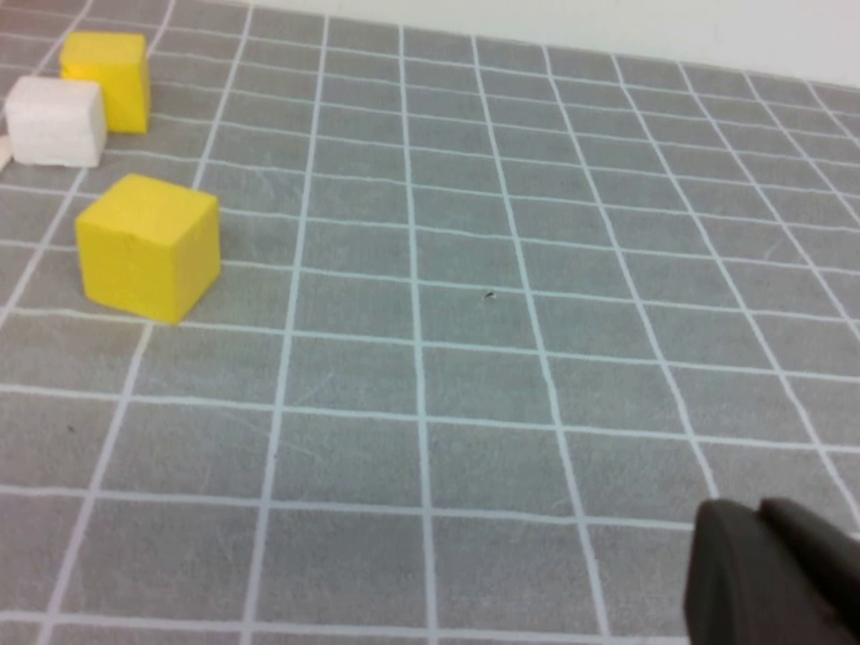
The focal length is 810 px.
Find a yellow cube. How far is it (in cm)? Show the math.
Location: (148, 238)
Endpoints: (76, 226), (219, 267)
Span in the image = √((219 - 76)² + (267 - 226)²) = 149 px
True span ≈ 5.4 cm
Depth = focal length · true span / span in the image = 810 · 5.4 / 149 = 29.4 cm
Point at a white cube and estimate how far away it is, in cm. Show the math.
Location: (55, 114)
Endpoints: (53, 164), (58, 79)
Span in the image = √((58 - 53)² + (164 - 79)²) = 85 px
True span ≈ 3.8 cm
Depth = focal length · true span / span in the image = 810 · 3.8 / 85 = 36.2 cm
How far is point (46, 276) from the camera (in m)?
0.304
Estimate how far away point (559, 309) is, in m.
0.338
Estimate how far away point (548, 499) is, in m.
0.260
